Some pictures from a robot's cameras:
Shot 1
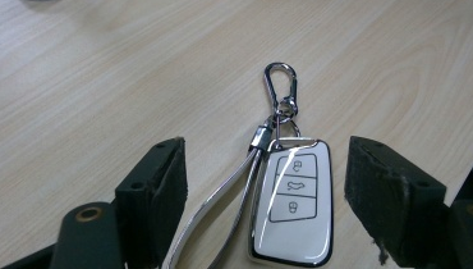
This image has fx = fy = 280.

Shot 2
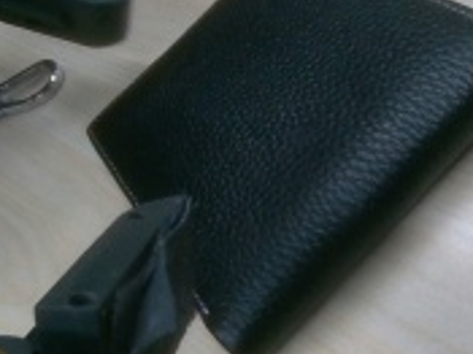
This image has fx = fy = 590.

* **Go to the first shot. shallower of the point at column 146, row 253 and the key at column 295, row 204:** the point at column 146, row 253
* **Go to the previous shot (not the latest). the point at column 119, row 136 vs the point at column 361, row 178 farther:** the point at column 119, row 136
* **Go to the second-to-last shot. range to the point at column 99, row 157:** 159 mm
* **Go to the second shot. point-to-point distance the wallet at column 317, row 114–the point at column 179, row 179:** 45 mm
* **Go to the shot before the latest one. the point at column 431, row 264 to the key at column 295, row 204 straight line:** 70 mm
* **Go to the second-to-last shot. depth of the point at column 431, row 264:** 67 mm
